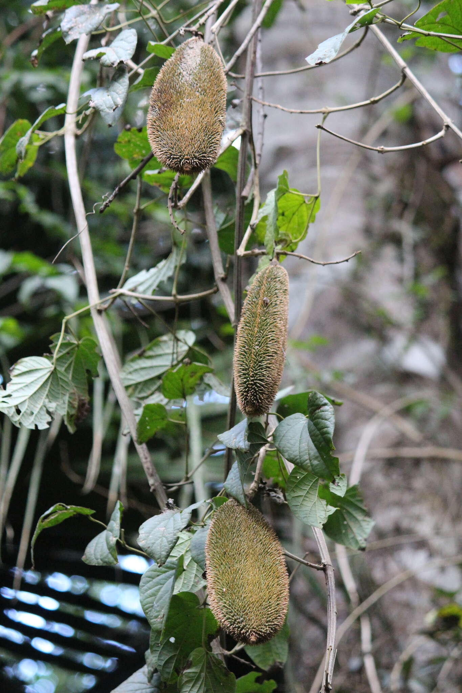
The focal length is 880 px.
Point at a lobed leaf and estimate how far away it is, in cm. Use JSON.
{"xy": [105, 542], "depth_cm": 90.6}
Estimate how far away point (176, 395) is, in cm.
107.6
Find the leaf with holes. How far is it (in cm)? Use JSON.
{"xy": [183, 633], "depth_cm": 87.4}
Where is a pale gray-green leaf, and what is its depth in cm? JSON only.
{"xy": [157, 592], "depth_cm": 86.4}
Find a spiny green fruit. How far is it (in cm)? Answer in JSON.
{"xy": [261, 341], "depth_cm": 79.2}
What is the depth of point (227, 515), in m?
0.786
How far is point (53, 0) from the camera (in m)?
1.068
